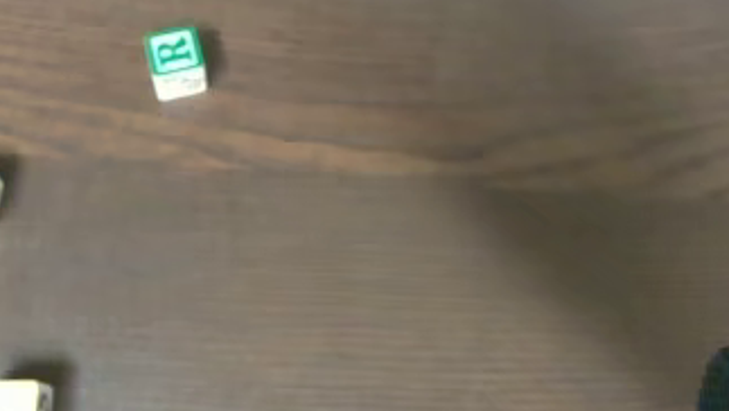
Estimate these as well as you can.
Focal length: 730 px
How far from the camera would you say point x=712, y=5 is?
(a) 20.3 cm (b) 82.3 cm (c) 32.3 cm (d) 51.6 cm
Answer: d
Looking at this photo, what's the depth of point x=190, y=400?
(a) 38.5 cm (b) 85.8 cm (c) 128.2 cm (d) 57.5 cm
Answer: a
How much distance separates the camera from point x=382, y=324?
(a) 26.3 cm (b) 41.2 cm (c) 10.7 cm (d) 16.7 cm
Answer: b
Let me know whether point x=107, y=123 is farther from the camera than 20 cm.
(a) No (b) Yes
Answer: b
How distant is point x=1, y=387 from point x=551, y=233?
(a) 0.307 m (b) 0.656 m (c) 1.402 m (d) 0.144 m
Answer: a
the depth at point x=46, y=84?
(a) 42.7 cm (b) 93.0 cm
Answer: a
